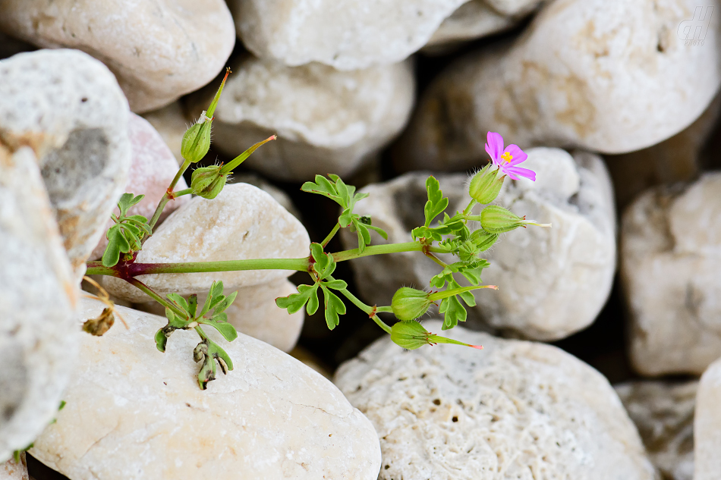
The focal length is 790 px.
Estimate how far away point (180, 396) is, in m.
0.14
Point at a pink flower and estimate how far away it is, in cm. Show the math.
Position in the image: (508, 158)
Edges: (486, 136), (535, 180)
Span in the image = sqrt((535 - 486)^2 + (180 - 136)^2) = 66 px
Real span ≈ 1.2 cm
Distance = focal length * real span / span in the image = 790 * 1.2 / 66 = 14.4 cm
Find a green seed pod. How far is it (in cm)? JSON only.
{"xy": [499, 220], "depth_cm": 14.3}
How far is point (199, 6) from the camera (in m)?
0.19
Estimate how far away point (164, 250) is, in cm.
15.6
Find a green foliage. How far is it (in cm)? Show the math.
Position in the image: (346, 206)
Edges: (317, 175), (385, 239)
Span in the image = sqrt((385 - 317)^2 + (239 - 175)^2) = 93 px
Real span ≈ 1.8 cm
Distance = focal length * real span / span in the image = 790 * 1.8 / 93 = 15.3 cm
